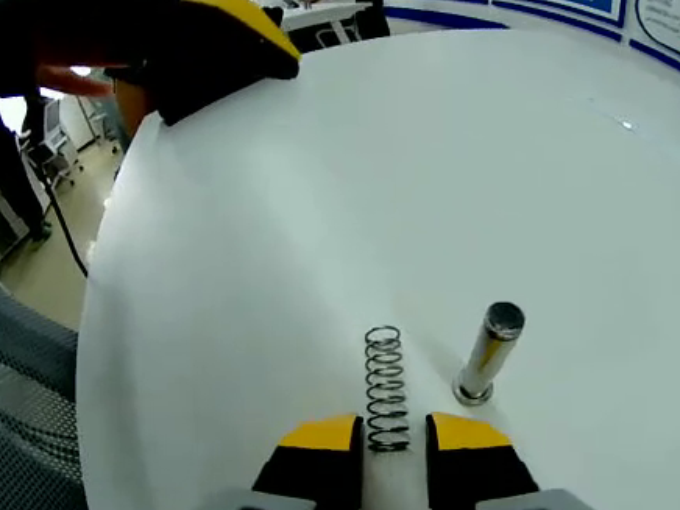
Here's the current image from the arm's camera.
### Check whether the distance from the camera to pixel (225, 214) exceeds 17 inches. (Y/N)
N.

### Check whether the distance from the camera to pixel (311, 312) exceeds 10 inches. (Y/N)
N.

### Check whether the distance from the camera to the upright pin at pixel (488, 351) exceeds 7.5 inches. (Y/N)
N.

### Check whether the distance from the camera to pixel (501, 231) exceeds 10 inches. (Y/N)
N.

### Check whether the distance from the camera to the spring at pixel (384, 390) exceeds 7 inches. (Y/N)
N.

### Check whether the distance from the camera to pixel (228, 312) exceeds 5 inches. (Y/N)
Y.

